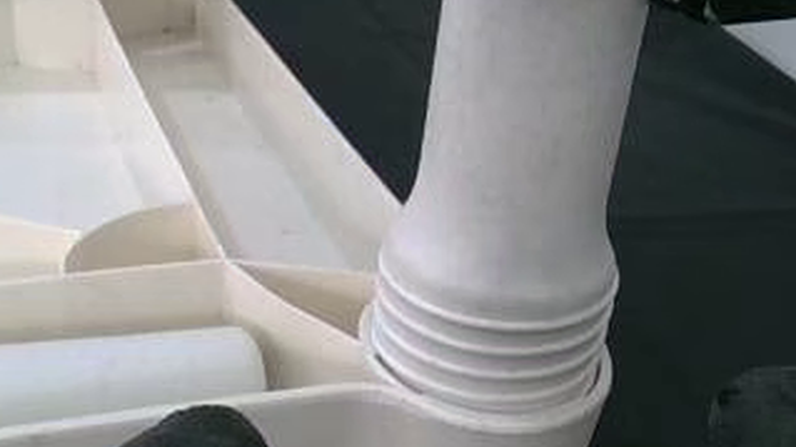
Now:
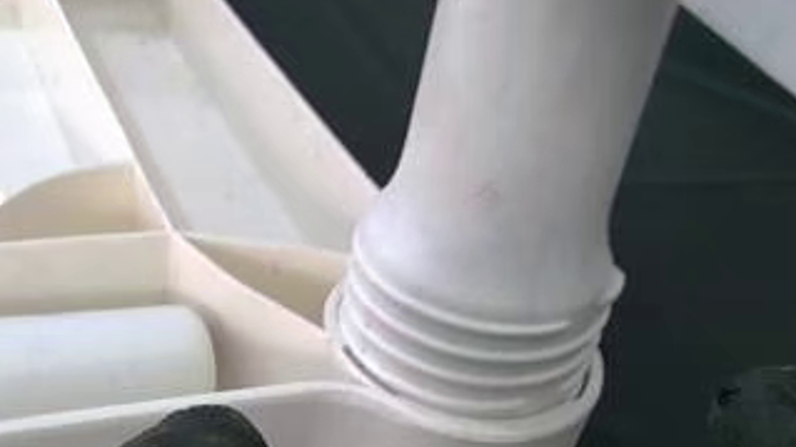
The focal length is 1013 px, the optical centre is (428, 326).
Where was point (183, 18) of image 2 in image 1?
[243, 75]
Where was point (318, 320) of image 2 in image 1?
[353, 332]
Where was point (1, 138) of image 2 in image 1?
[81, 188]
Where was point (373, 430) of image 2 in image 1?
[401, 425]
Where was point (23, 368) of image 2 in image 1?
[97, 377]
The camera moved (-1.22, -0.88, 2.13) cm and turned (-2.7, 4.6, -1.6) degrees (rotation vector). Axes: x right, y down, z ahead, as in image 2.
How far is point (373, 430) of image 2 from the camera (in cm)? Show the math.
In image 1: (401, 425)
Lens distortion: small
With the camera's turn undone = (401, 425) rotated by (2.7, -4.6, 1.6) degrees = (317, 375)
Parallax in x = 317 - 373 = -56 px
Pixels from centre = 317 - 428 = -111 px
Depth = (focal length * move right - pixels from centre * move ahead) / parallax = (1013 * (-1.22) - (-111) * 2.13) / (-56) = (-1235.86 - (-236.43)) / (-56) = -999.43 / (-56) = 17.8 cm
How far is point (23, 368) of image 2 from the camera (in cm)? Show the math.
In image 1: (97, 377)
Lens distortion: small
With the camera's turn undone = (97, 377) rotated by (2.7, -4.6, 1.6) degrees = (4, 319)
Parallax in y = 319 - 368 = -49 px
Pixels from centre = 319 - 326 = -7 px
Depth = (focal length * move down - pixels from centre * move ahead) / parallax = (1013 * (-0.88) - (-7) * 2.13) / (-49) = (-891.44 - (-14.91)) / (-49) = -876.53 / (-49) = 17.9 cm
